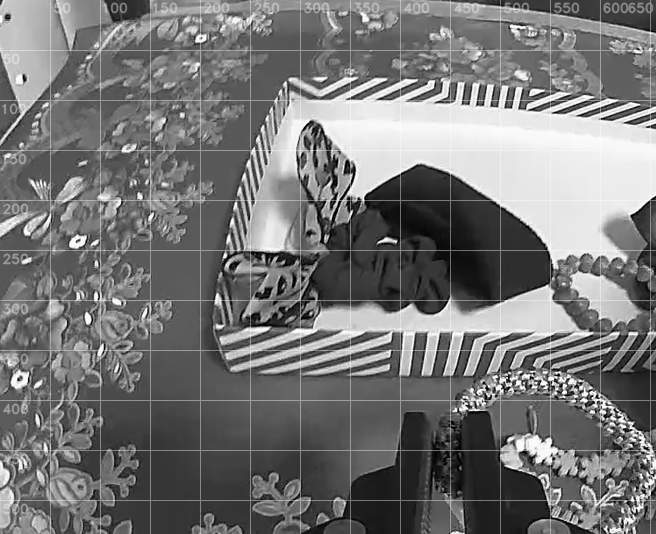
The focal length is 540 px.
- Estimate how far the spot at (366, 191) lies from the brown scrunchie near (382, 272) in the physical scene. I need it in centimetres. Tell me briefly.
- Straight line: 9.4 centimeters.
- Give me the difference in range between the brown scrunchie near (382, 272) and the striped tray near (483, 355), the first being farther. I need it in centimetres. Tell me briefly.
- 3.4 centimeters.
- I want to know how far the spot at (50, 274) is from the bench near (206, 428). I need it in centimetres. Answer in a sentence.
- The distance is about 15.9 centimeters.
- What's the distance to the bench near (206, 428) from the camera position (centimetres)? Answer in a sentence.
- It's roughly 23.7 centimeters from the lens.
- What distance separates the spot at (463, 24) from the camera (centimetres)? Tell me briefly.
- About 53.5 centimeters.
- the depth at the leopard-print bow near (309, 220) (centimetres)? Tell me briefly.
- Roughly 29.1 centimeters.
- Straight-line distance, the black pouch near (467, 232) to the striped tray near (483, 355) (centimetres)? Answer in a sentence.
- It's about 6.8 centimeters.
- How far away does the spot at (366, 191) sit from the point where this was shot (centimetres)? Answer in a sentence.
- The camera is 34.1 centimeters from the spot at (366, 191).
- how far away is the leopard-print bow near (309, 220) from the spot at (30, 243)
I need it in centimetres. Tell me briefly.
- Just about 20.4 centimeters.
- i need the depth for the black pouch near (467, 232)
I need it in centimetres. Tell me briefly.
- About 26.4 centimeters.
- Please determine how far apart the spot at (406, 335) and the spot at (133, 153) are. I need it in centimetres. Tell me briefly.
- About 28.2 centimeters.
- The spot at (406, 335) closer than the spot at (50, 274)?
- yes
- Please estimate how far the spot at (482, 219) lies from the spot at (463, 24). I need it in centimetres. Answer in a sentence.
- They're about 36.3 centimeters apart.
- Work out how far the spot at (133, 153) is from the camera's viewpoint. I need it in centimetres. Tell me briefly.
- Estimated at 39.6 centimeters.
